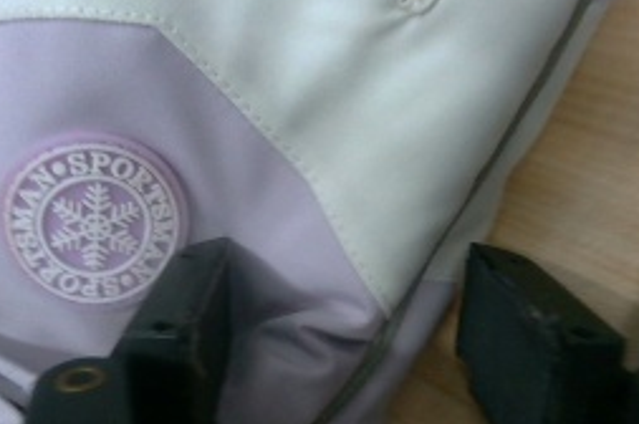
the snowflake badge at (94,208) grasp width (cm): 3
